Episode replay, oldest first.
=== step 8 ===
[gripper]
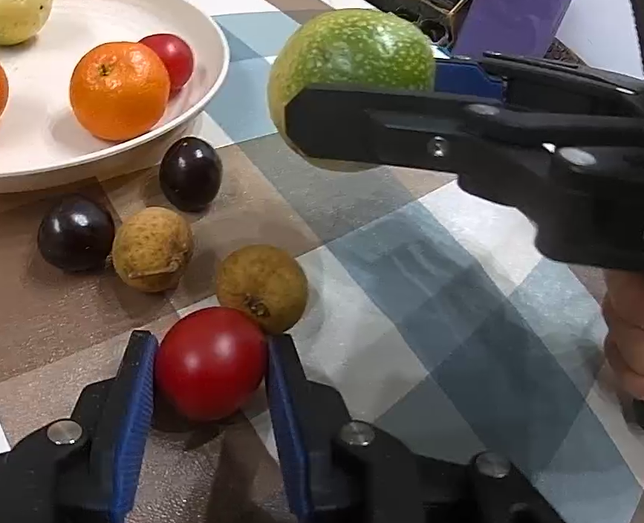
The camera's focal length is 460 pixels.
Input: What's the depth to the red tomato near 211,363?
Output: 112 mm
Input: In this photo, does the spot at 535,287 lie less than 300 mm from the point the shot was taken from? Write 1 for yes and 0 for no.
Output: 1
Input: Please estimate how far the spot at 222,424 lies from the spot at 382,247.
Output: 114 mm
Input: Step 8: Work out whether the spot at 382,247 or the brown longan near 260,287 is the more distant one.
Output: the spot at 382,247
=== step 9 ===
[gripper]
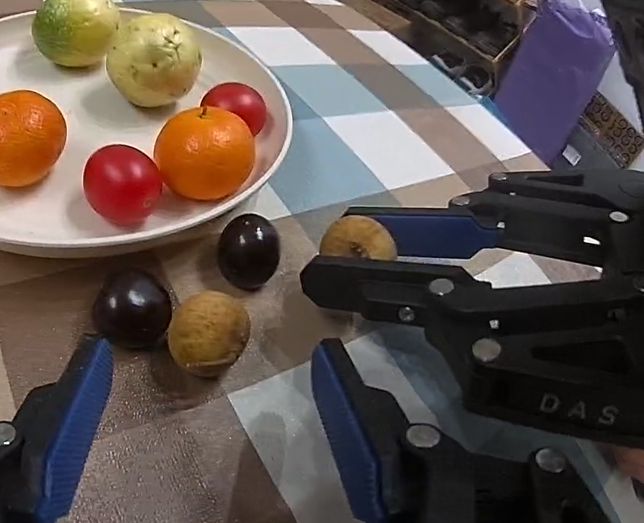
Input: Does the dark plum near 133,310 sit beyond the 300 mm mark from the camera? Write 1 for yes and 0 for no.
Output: 0
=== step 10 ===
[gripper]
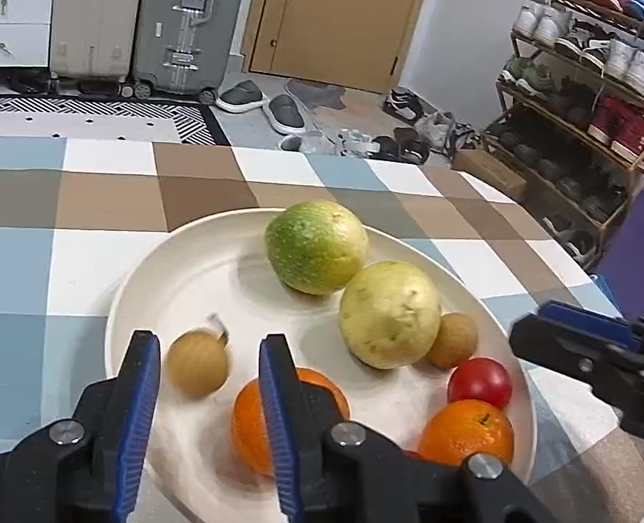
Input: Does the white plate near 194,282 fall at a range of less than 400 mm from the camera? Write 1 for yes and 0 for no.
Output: 1
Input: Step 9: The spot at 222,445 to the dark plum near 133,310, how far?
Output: 58 mm
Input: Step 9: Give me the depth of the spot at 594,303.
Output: 120 mm
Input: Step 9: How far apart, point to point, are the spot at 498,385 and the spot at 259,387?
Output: 92 mm
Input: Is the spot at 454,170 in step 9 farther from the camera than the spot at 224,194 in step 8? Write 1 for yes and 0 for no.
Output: 1
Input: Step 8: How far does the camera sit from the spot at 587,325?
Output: 243 mm
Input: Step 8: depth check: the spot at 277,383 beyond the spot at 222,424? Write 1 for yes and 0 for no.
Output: 0
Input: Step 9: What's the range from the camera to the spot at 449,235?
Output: 187 mm
